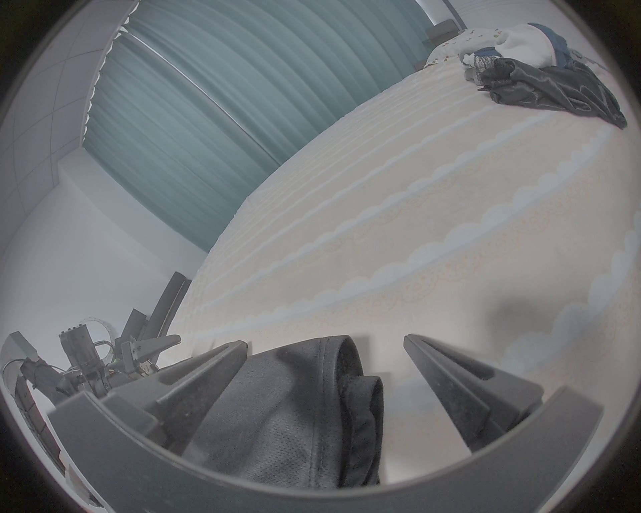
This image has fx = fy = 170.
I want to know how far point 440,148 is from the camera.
15.1 centimetres.
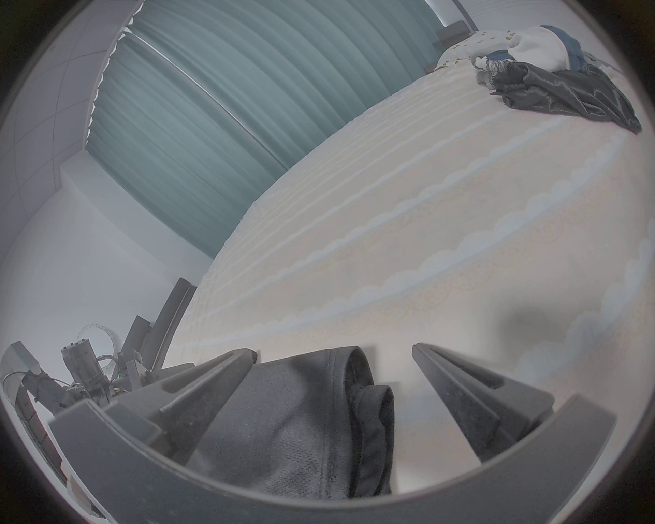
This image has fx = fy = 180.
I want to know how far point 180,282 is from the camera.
171.6 centimetres.
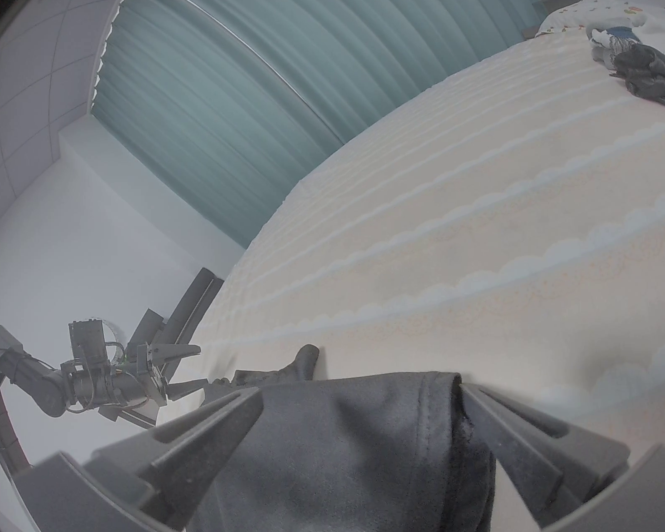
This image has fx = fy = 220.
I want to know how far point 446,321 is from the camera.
11.6 centimetres.
